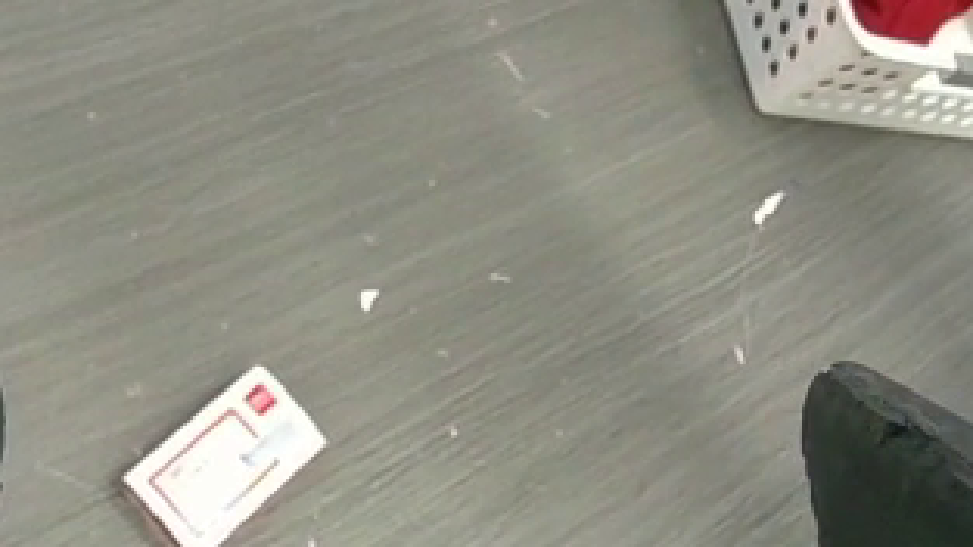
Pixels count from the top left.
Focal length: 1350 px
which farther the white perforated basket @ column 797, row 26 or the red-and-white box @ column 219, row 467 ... white perforated basket
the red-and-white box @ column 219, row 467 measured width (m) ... 0.038
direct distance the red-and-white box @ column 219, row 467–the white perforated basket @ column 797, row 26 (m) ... 0.369
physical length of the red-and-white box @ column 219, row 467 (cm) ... 6.7
